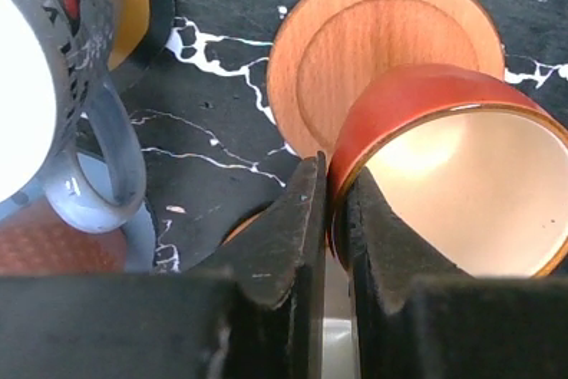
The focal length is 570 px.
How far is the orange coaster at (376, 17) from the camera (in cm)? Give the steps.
Real span ≈ 8.3 cm
Edge pixels: (268, 93), (476, 1)
Apparent span = √((476 - 268)² + (93 - 1)²) = 227 px
Distance = focal length × real span / apparent span = 570 × 8.3 / 227 = 20.8 cm
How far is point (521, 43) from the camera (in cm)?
21.5
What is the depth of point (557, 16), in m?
0.211
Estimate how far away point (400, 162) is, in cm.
17.8
